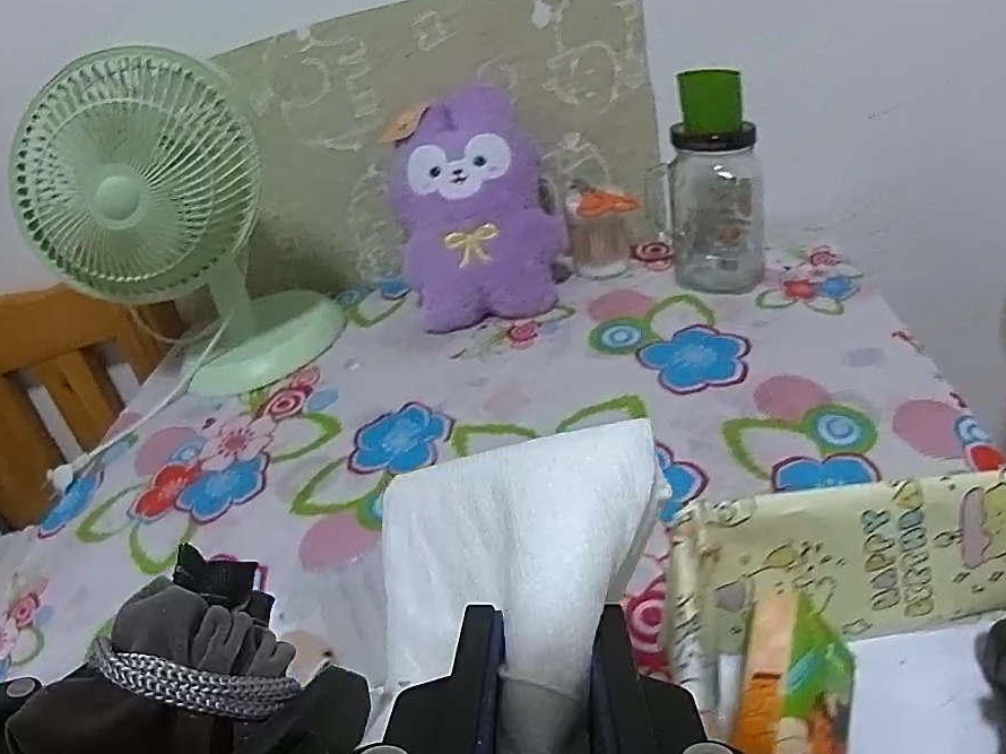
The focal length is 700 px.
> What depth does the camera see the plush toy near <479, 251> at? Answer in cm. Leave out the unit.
56.0
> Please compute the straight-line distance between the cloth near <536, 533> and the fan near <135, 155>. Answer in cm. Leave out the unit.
46.8
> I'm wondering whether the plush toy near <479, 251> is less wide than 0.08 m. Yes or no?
no
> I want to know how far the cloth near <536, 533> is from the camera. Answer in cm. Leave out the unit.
12.4
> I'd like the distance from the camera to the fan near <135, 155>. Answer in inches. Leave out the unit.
16.1
